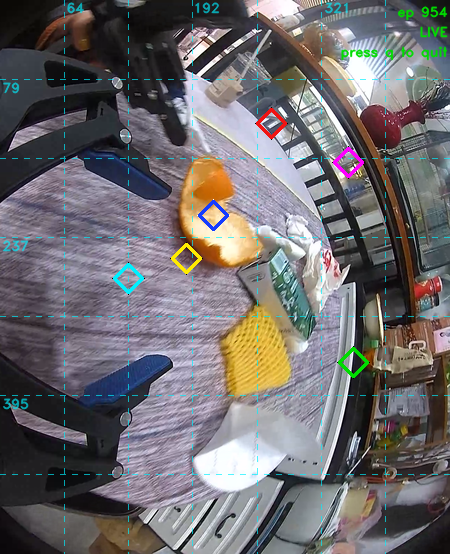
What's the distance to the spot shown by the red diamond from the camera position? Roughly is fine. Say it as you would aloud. one hundred six centimetres
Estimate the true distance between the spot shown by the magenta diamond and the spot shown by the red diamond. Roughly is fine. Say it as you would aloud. fifty-four centimetres
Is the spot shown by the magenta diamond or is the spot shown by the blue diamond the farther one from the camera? the spot shown by the magenta diamond
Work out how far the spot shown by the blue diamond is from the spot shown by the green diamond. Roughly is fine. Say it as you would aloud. sixty-five centimetres
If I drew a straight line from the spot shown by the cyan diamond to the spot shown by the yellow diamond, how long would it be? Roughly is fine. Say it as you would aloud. six centimetres
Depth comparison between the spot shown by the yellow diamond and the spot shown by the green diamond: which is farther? the spot shown by the green diamond
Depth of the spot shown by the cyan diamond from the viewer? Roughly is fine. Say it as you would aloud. fifteen centimetres
